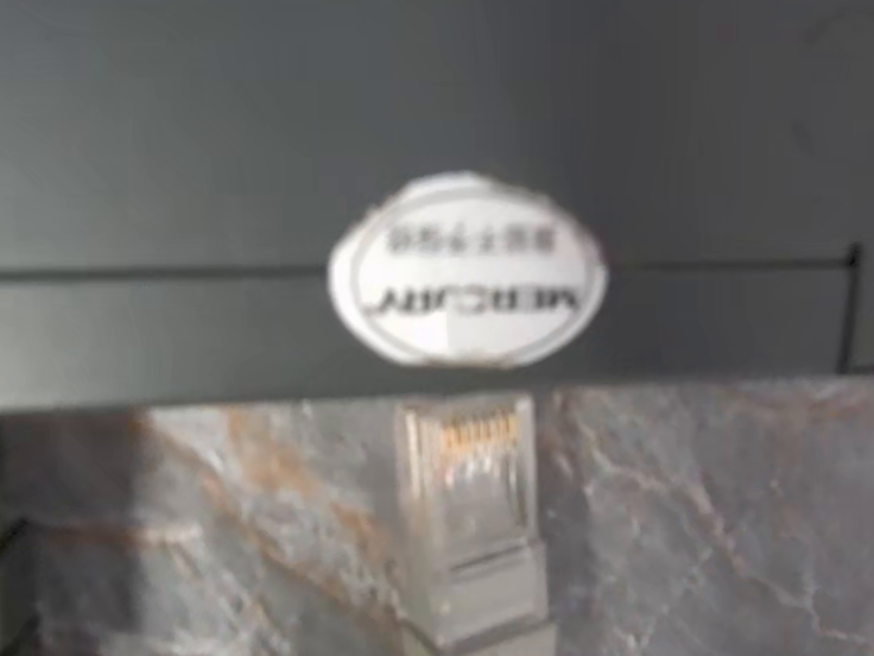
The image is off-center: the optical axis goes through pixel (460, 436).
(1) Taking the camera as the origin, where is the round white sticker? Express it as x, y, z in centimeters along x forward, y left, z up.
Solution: [5.7, 0.1, 1.0]
